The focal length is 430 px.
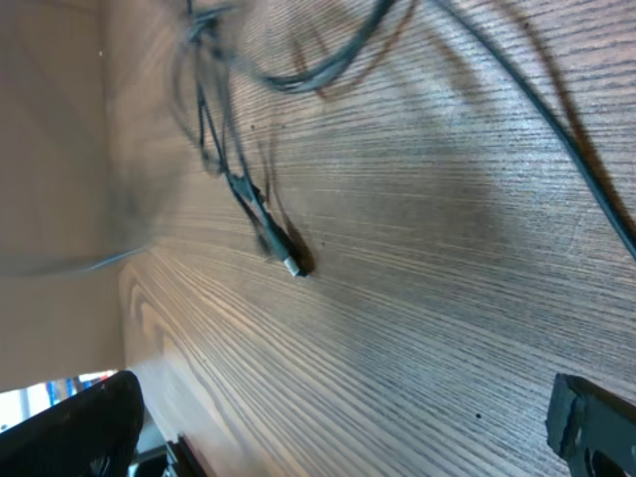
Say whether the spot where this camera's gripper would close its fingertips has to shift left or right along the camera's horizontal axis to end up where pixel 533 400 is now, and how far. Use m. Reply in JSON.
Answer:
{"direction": "right", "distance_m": 0.067}

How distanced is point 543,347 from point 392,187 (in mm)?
91

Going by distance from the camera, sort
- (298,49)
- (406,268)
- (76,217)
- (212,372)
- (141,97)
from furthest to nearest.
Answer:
(76,217) > (141,97) > (212,372) > (298,49) > (406,268)

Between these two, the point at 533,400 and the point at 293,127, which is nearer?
the point at 533,400

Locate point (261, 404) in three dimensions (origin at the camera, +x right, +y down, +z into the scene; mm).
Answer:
(-43, 129, 336)

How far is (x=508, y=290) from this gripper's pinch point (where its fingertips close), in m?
0.081

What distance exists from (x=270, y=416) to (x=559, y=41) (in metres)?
0.298

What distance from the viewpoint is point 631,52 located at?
0.108 metres

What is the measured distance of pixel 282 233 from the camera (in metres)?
0.282

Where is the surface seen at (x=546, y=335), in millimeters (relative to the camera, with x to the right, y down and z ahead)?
(75, 32, 135)

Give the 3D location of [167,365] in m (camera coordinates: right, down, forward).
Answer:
(-0.199, 0.169, 0.590)

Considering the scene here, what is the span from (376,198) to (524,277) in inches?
3.17

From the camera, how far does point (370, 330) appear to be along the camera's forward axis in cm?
21.5

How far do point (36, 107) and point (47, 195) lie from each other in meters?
0.148

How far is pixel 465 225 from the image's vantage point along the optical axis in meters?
0.160

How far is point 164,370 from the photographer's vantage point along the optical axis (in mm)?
608

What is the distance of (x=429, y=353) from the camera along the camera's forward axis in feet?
0.594

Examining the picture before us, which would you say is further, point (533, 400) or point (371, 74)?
point (371, 74)

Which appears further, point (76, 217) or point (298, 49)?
point (76, 217)

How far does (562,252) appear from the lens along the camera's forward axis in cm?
12.9

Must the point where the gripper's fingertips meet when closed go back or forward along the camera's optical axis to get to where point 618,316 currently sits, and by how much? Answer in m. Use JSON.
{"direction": "forward", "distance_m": 0.022}

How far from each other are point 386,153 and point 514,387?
11.0 cm

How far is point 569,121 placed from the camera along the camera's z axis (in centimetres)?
12.3

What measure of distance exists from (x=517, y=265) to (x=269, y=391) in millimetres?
232

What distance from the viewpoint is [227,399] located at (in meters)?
0.403

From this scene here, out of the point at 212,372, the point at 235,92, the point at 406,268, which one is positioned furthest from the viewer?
the point at 212,372

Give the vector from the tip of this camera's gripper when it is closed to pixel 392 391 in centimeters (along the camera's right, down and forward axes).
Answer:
(2.9, 3.9, 10.9)
